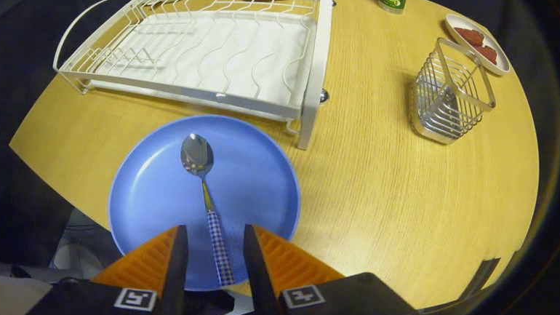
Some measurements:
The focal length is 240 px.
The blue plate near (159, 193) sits 22 cm from the camera.
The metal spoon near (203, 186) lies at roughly 22 cm from the camera.
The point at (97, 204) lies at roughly 22 cm from the camera.
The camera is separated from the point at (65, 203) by 80 cm.
